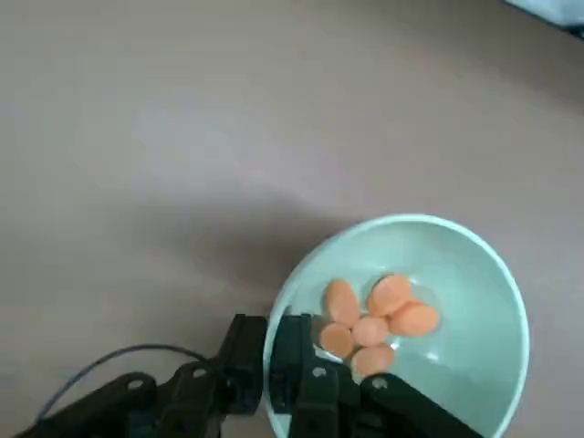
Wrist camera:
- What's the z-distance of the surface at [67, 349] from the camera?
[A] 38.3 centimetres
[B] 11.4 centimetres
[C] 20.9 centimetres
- [C] 20.9 centimetres
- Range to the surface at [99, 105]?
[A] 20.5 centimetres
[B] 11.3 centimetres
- [A] 20.5 centimetres
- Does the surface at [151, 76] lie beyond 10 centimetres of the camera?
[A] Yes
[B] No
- [A] Yes
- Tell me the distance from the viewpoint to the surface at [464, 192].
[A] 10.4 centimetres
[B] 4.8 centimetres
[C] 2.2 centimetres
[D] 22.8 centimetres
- [D] 22.8 centimetres
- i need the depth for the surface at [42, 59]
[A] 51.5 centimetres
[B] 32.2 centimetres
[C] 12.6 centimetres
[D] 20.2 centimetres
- [D] 20.2 centimetres
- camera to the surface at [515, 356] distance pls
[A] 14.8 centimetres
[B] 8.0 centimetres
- [A] 14.8 centimetres
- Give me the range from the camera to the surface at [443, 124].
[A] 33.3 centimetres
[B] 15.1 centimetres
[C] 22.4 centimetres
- [C] 22.4 centimetres
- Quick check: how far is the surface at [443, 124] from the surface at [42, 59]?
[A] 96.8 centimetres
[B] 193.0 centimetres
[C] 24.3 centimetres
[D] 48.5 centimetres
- [C] 24.3 centimetres
